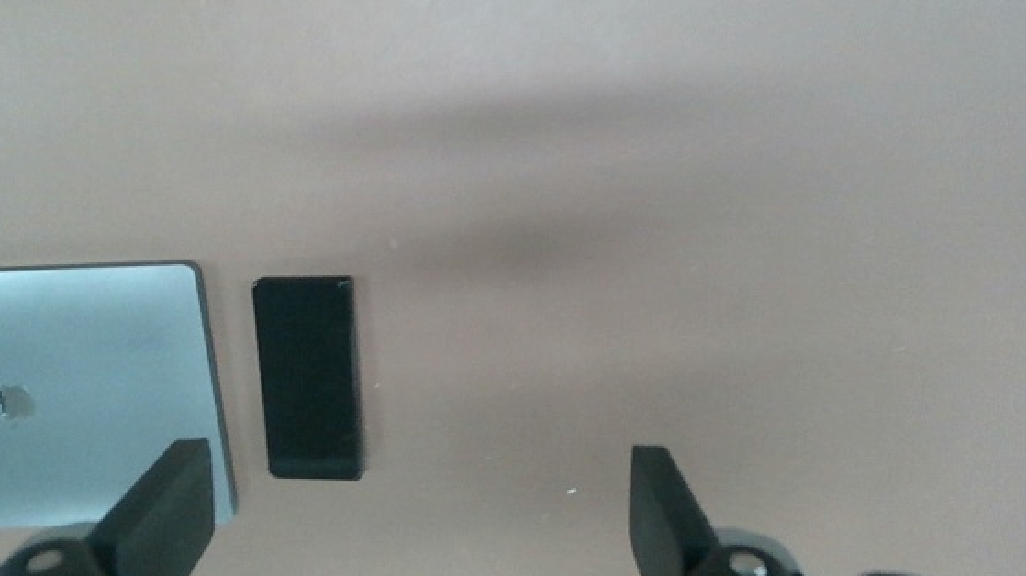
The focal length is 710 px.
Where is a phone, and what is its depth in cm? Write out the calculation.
Position in the image: (307, 376)
Edges: (261, 381), (358, 375)
Apparent size = sqrt((358 - 261)^2 + (381 - 375)^2) = 97 px
Actual size: about 7.4 cm
Depth = focal length * actual size / apparent size = 710 * 7.4 / 97 = 54.2 cm
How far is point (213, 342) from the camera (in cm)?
53.0
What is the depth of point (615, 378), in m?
0.519
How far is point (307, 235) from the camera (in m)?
0.507
